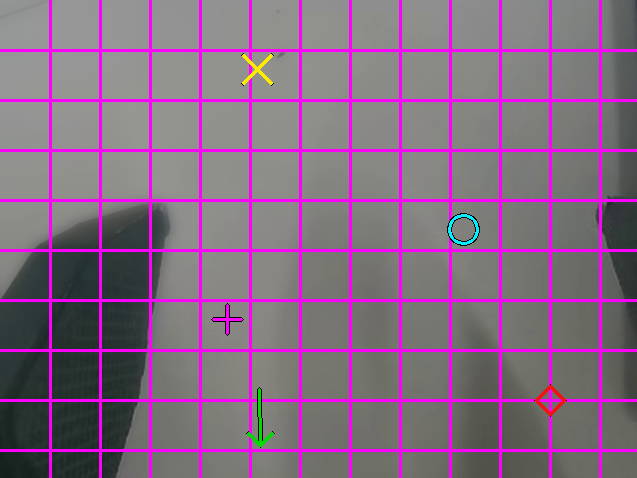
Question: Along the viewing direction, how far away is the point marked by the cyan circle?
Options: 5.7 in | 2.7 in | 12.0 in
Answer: 5.7 in

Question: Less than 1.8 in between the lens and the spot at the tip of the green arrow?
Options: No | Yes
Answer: No

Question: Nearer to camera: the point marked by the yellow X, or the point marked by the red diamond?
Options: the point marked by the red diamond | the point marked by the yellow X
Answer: the point marked by the red diamond

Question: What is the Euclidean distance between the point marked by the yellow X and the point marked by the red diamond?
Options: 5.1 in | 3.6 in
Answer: 5.1 in

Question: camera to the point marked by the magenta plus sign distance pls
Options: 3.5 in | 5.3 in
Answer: 5.3 in

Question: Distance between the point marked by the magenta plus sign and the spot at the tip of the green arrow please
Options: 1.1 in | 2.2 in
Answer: 1.1 in

